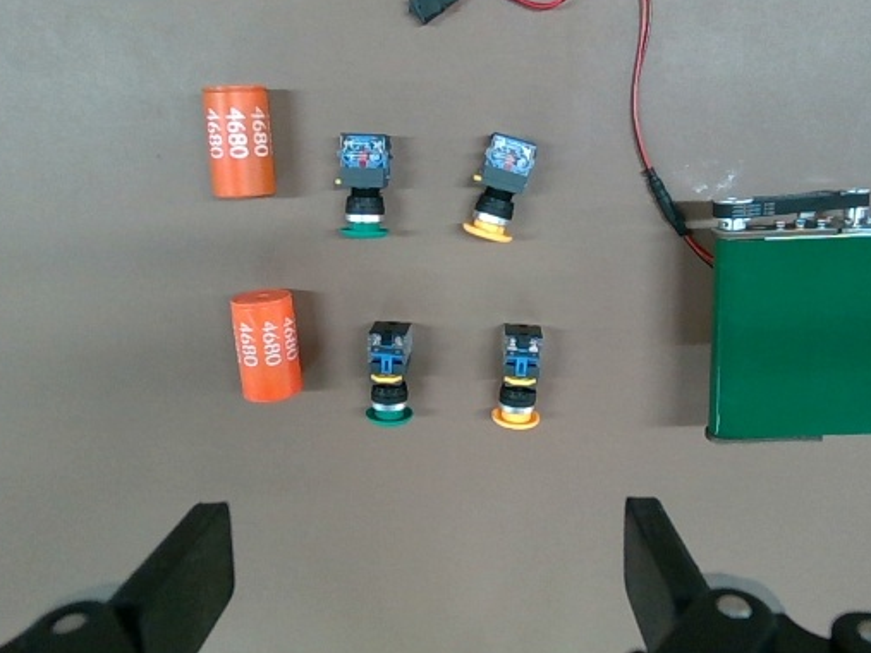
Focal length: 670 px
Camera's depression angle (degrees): 72
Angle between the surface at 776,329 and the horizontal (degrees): 2
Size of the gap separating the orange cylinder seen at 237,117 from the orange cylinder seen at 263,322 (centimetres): 7.3
